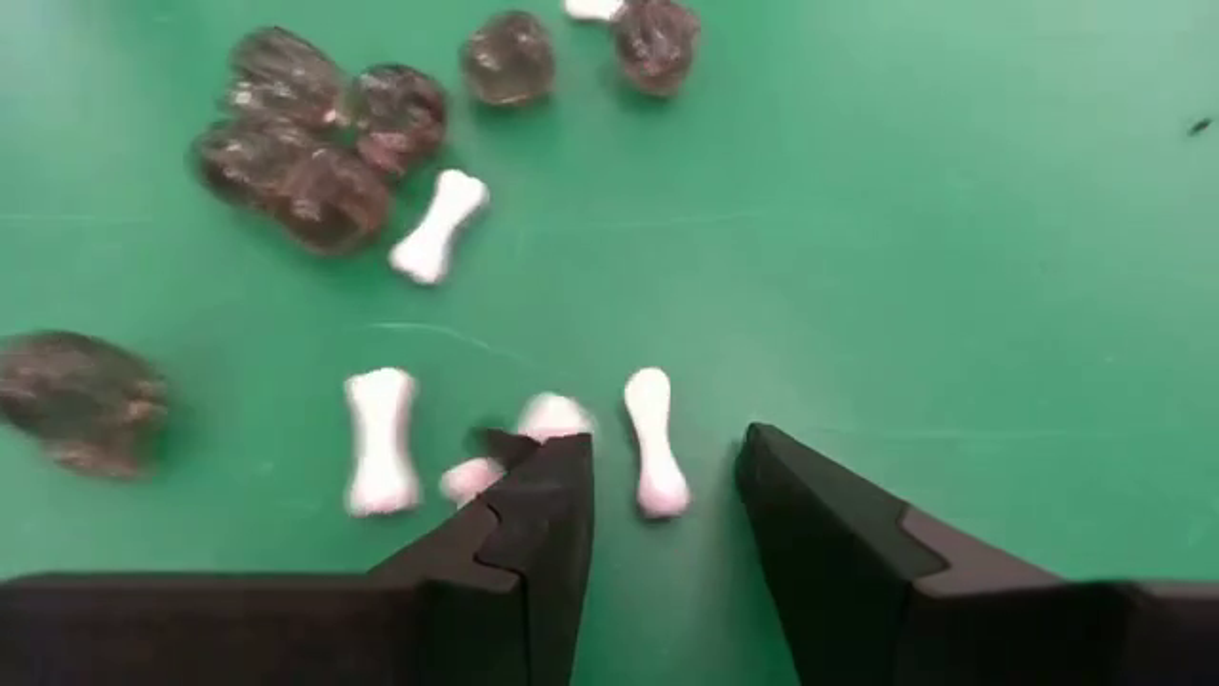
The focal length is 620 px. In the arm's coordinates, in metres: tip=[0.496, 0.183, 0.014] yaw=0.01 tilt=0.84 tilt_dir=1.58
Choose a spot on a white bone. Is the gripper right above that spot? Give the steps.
White bone: pixel (652, 443)
Where the gripper would land: (675, 450)
Gap right in the image: about -0.004 m
Gap up in the image: about 0.000 m
Image right, in the arm's axes = (cos(yaw), sin(yaw)) = (cos(0.01), sin(0.01)) = (1.000, 0.010)
Image up, in the arm's axes = (-sin(yaw), cos(yaw)) = (-0.010, 1.000)
Move = gap right * image right + gap up * image up = -0.004 * (1.000, 0.010) + 0.000 * (-0.010, 1.000) = (-0.004, 0.000) m
Goal = tip + move = (0.496, 0.183) + (-0.004, 0.000) = (0.492, 0.183) m
Distance to move = sqrt((-0.004)^2 + 0.000^2) = 0.004 m
Lined up (within 0.02 m)? 0.004 < 0.02, so yes
